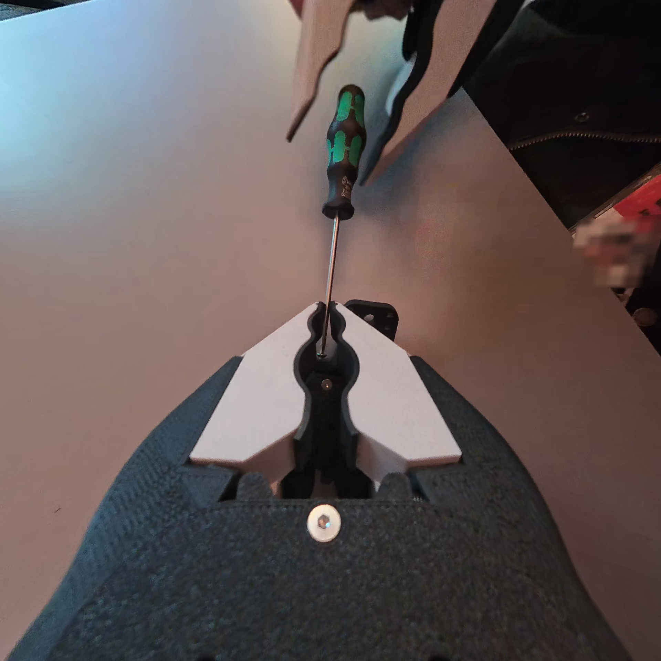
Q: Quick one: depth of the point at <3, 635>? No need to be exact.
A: Somewhere near 13 centimeters.
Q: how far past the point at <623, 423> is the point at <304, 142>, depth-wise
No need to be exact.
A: By about 5 centimeters.
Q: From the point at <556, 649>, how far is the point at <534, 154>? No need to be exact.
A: It comes to 29 centimeters.
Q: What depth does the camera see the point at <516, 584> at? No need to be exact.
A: Somewhere near 4 centimeters.
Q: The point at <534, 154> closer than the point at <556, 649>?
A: Nope
